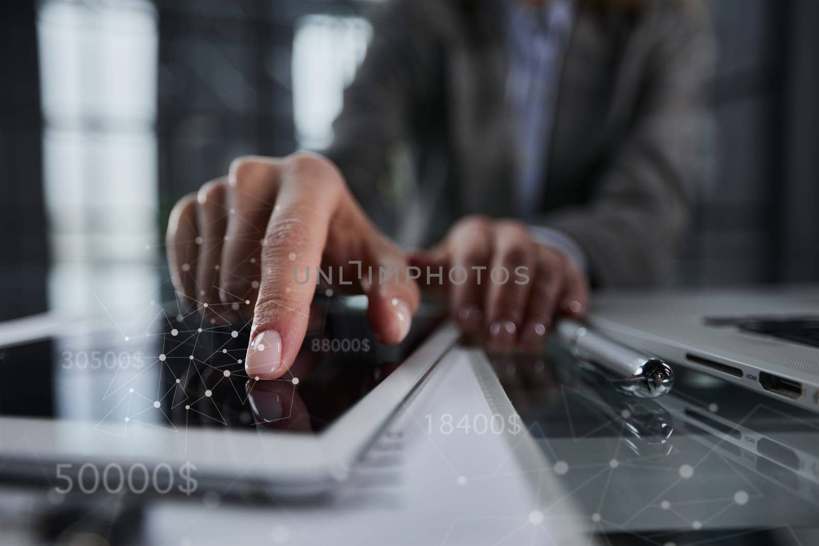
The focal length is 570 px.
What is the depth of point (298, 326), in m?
0.183
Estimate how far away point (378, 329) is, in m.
0.208
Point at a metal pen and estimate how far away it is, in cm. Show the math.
Location: (617, 360)
Edge pixels: (555, 326), (670, 390)
Size in the image = sqrt((670 - 555)**2 + (390 - 326)**2) = 132 px
True size ~ 4.2 cm
Distance from the camera = focal length * true size / size in the image = 570 * 4.2 / 132 = 18.1 cm
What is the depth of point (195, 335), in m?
0.186
